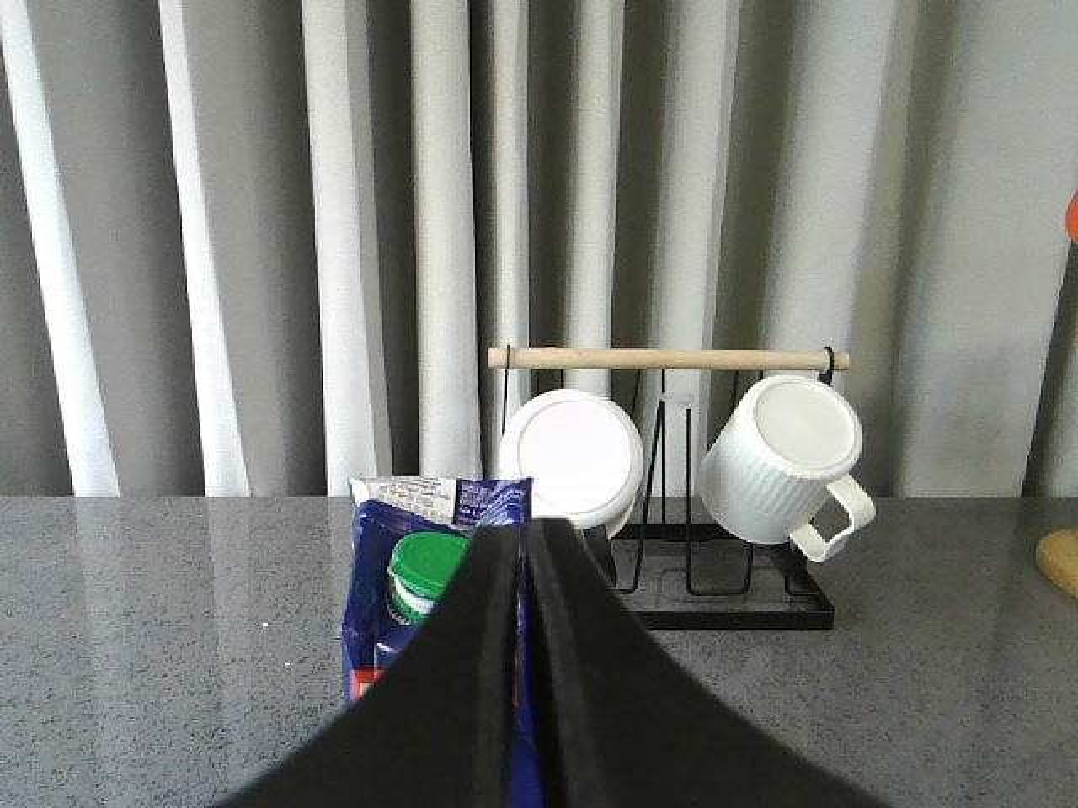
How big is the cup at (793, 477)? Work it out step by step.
Physical size ≈ 11.2 cm
Endpoints: (753, 541), (844, 400)
Size in pixels = √((844 - 753)² + (541 - 400)²) = 168 px
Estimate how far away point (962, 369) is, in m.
0.719
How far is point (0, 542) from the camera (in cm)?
64.0
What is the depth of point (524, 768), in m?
0.221
